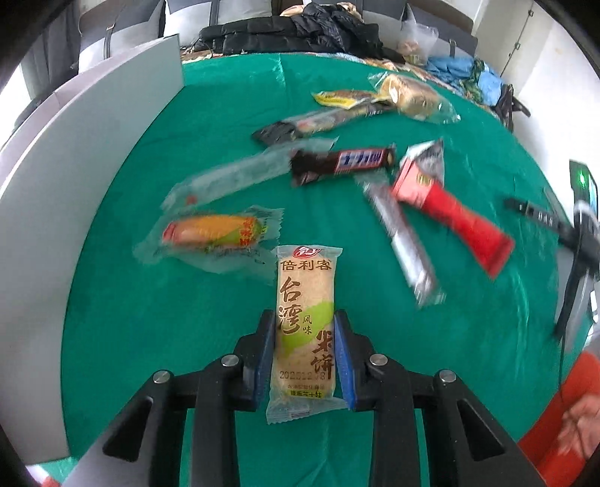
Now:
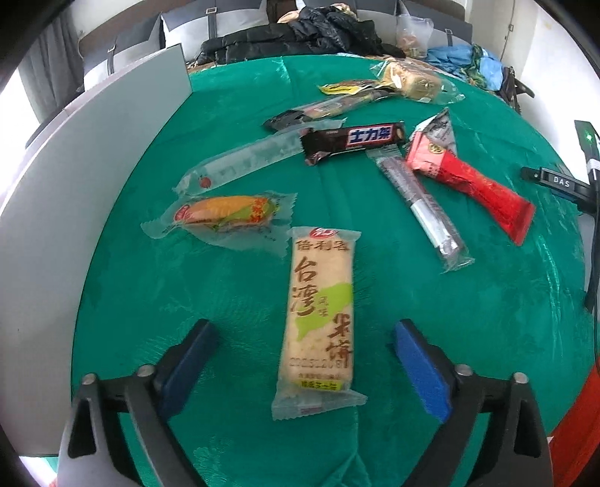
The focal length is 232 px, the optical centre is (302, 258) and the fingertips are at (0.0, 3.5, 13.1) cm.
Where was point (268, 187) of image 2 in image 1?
[254, 203]
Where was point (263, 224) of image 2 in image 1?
[252, 248]
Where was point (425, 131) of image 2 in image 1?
[416, 159]
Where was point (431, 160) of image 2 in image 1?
[417, 191]
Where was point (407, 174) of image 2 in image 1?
[392, 205]
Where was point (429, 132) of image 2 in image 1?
[419, 161]
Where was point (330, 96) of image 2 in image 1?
[324, 107]
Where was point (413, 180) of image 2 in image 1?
[397, 211]
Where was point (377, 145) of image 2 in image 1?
[366, 170]
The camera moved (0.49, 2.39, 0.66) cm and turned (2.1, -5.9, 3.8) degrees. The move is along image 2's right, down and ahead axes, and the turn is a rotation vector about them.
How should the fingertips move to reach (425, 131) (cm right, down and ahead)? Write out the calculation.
Same point in image 1: (416, 159)
Lens distortion: too large to triangulate
Depth: about 16.6 cm
Right of the camera: about 11.2 cm
Down from the camera: about -11.5 cm
From the fingertips = (right, down, depth) - fingertips = (11.2, -11.5, 16.6) - (0.0, 3.5, 13.1) = (11.2, -15.0, 3.5) cm
Between the fingers? no
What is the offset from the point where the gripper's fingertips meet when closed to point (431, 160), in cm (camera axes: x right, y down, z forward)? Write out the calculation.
Same point in image 1: (417, 191)
Lens distortion: too large to triangulate
Depth: about 15.6 cm
Right of the camera: about 10.5 cm
Down from the camera: about -8.0 cm
From the fingertips = (right, down, depth) - fingertips = (10.5, -8.0, 15.6) - (0.0, 3.5, 13.1) = (10.5, -11.5, 2.5) cm
Between the fingers? no
